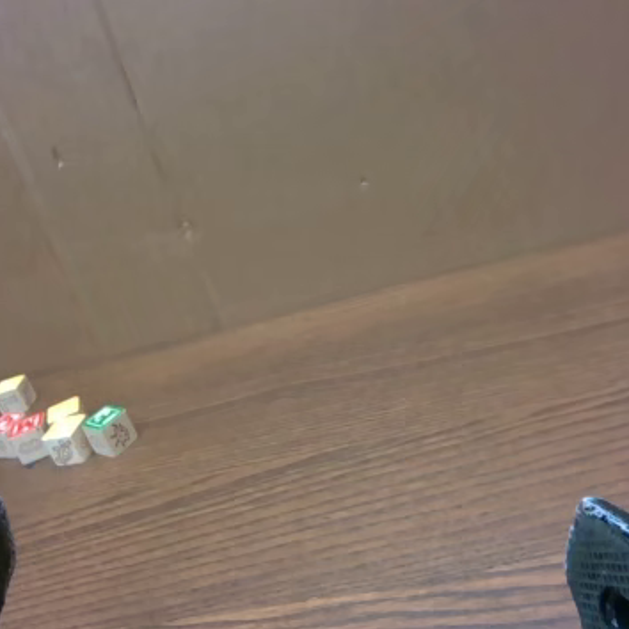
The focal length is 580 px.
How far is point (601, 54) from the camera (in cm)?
52.6
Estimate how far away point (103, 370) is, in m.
0.66
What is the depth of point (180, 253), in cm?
63.1
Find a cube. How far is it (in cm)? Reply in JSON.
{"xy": [13, 397], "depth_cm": 60.7}
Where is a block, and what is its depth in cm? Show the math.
Pixel: (107, 427)
Opposite edges: (100, 411), (120, 453)
Size in pixels = sqrt((120 - 100)**2 + (453 - 411)**2) = 47 px
True size ~ 3.9 cm
Depth = focal length * true size / size in pixels = 580 * 3.9 / 47 = 48.1 cm
